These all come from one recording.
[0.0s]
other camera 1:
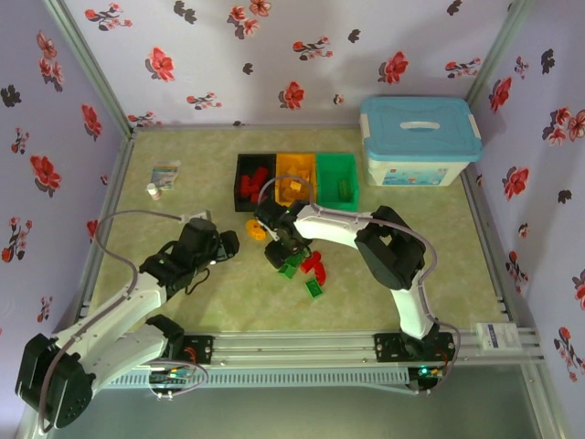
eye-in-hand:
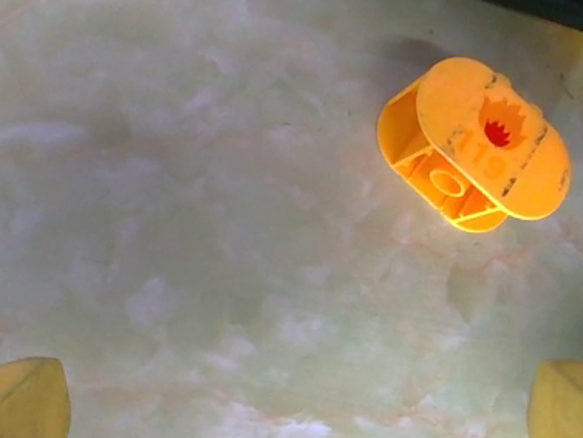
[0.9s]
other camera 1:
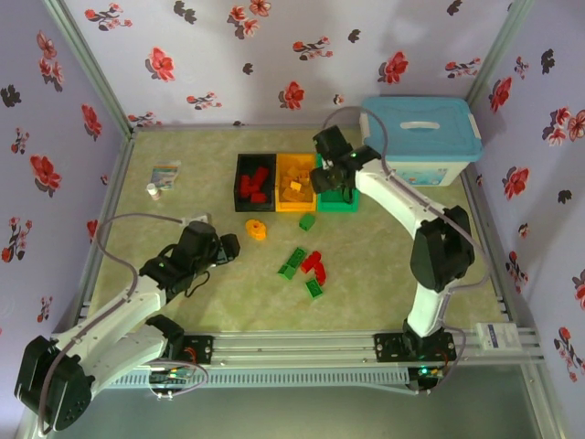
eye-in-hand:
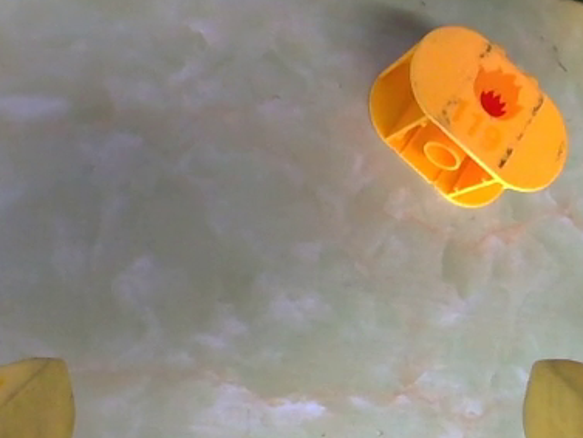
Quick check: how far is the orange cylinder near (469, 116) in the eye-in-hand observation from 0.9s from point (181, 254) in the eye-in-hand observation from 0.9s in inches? 3.9 inches
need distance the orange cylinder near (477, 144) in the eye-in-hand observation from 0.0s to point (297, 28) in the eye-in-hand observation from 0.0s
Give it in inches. 3.0 inches
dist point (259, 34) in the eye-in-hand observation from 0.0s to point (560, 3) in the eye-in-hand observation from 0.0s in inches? 4.4 inches
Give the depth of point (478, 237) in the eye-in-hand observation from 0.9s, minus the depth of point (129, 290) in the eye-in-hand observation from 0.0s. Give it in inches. 1.3 inches
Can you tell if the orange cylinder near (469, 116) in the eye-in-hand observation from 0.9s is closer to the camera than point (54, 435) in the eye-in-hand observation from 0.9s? no
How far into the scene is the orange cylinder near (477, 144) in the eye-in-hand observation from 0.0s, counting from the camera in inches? 7.7 inches
